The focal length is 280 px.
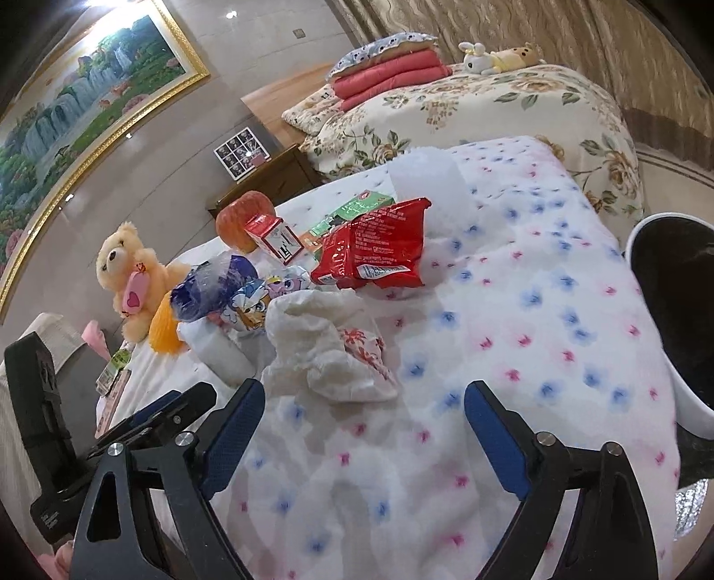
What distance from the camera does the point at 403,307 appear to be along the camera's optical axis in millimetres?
175

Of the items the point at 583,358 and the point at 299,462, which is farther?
the point at 299,462

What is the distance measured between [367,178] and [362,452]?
346 millimetres

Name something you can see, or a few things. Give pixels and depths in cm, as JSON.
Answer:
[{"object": "crumpled white tissue wad", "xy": [321, 353], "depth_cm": 13.0}]

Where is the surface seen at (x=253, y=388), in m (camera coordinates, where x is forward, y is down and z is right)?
(0.103, 0.034, -0.045)

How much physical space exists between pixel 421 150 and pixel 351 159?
3.528 feet

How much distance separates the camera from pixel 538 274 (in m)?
0.141

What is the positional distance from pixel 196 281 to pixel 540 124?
0.845 m

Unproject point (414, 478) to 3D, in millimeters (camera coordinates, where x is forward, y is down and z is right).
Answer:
(104, 76, 23)

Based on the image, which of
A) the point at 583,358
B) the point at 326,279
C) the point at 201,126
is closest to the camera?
the point at 583,358

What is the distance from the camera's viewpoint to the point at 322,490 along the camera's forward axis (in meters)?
0.116

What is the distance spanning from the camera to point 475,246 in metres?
0.174

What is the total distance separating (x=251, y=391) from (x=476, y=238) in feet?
0.549

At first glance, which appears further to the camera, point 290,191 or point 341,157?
point 290,191

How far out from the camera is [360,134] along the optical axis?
100.8 cm

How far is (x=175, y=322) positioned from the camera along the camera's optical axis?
0.271 meters

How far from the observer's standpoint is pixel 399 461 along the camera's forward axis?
0.368 feet

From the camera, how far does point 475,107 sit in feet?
2.056
